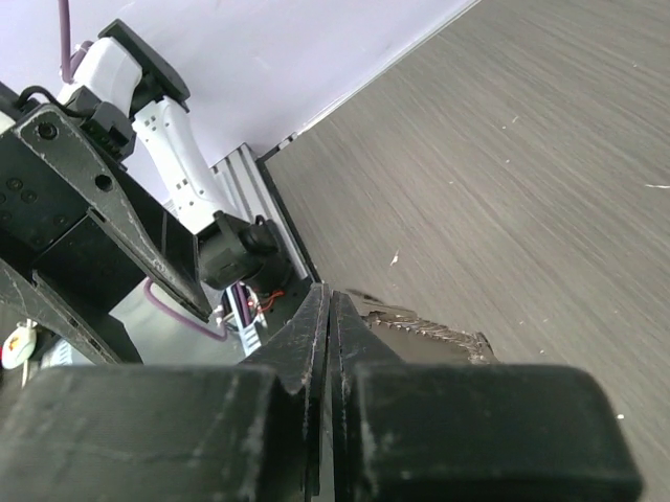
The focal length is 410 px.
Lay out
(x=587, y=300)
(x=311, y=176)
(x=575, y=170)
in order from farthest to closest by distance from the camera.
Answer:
(x=311, y=176) → (x=575, y=170) → (x=587, y=300)

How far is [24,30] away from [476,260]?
641 mm

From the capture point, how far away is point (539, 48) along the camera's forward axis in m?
0.56

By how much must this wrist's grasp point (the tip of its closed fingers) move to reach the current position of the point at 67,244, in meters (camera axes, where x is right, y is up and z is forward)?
(-0.140, 0.021, 0.066)

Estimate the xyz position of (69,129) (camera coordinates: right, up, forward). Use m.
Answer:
(-0.126, 0.057, 0.191)

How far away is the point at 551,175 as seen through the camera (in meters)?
0.48

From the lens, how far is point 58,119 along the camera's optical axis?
0.19 meters

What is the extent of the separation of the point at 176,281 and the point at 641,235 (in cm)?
44.0

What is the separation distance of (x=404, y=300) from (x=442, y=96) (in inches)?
12.55

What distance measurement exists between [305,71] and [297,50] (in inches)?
1.58

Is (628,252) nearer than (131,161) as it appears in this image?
Yes

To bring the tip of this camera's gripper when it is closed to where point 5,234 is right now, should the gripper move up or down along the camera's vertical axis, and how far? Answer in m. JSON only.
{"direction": "up", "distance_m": 0.026}

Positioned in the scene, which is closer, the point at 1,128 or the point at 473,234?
the point at 1,128

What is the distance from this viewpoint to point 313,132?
700 millimetres

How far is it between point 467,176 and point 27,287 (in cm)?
47.5

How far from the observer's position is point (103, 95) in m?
0.39

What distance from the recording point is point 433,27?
69.0 cm

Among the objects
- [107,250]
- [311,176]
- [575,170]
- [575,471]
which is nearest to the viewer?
[575,471]

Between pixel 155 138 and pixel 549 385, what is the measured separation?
55.3 cm

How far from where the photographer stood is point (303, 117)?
30.91 inches

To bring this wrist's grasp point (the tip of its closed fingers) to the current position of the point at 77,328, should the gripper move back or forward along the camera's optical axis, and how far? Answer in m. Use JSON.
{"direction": "forward", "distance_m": 0.033}

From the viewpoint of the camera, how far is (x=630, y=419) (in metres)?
0.35

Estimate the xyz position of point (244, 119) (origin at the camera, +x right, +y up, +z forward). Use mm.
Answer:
(-167, 237, 739)

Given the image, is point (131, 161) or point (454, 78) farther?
point (131, 161)

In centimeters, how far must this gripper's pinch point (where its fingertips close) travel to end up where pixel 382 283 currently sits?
37.2

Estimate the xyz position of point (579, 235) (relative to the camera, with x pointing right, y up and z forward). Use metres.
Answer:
(0.259, 0.016, 0.435)

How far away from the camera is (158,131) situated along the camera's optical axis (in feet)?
1.67
